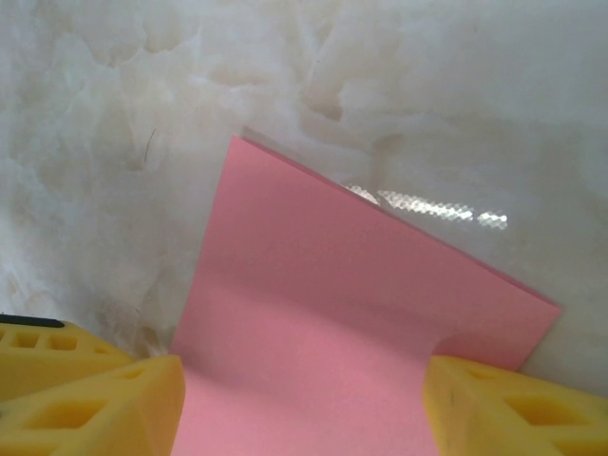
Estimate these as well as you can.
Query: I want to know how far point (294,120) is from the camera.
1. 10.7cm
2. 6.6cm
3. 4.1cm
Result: 1
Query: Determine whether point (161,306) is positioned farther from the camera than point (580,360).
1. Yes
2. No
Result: 1
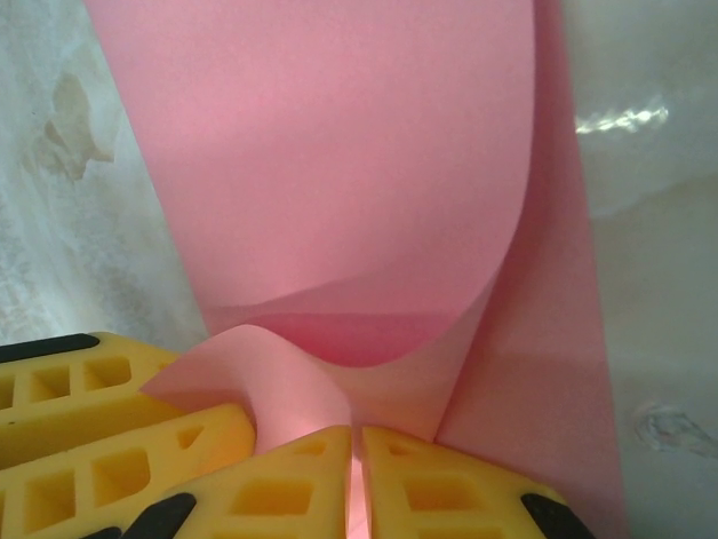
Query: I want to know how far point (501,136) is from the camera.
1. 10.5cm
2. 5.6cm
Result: 2
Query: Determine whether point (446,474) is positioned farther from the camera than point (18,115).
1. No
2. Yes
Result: 1
